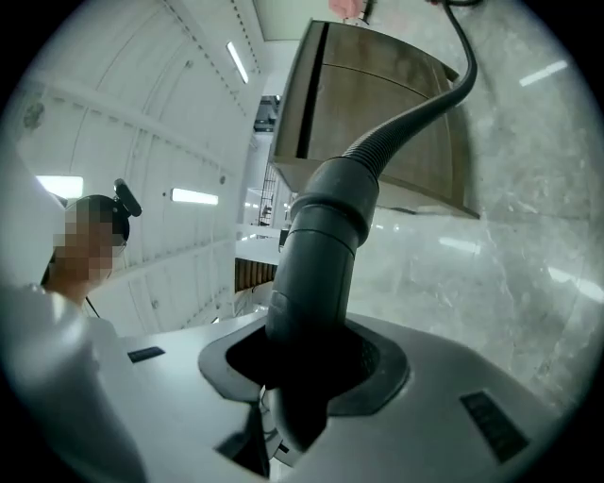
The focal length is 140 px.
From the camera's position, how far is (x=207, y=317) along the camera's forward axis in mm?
2852

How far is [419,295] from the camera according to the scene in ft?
1.99

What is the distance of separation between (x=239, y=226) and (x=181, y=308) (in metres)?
2.52

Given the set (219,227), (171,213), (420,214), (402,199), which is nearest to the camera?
(402,199)

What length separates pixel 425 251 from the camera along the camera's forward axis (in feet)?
2.06

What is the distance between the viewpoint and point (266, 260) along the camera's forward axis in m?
4.22

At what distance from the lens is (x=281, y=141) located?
31.6 centimetres

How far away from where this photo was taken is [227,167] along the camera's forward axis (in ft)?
10.56

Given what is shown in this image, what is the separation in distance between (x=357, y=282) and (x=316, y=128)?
1479mm

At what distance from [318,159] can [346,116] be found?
15.8 cm

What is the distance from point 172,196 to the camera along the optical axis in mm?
1578

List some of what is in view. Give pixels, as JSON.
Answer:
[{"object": "wooden cabinet", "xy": [377, 103]}, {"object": "ribbed hose", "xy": [414, 118]}, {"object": "hose cuff", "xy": [320, 245]}]

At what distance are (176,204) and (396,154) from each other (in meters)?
2.97

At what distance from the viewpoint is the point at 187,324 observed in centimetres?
241.7

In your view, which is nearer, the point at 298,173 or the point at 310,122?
the point at 310,122

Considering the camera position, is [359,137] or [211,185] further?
[211,185]

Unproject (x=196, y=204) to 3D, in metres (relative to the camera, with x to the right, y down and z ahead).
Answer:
(-2.154, -0.754, 2.493)

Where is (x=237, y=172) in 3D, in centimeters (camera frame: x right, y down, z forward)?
(-187.5, -199.2, 369.7)
